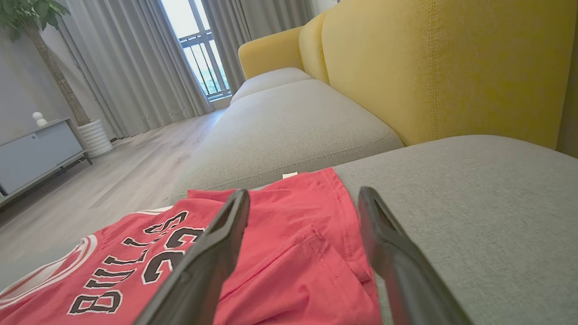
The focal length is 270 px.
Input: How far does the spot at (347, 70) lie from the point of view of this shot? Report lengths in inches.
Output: 40.4 inches.
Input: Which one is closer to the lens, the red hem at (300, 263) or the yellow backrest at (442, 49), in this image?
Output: The red hem.
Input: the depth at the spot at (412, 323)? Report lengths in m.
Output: 0.058 metres.
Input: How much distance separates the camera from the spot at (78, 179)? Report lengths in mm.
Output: 2328 millimetres.
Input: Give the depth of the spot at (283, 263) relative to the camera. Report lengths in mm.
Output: 223 millimetres.
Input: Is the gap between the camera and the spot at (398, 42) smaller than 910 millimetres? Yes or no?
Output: Yes.
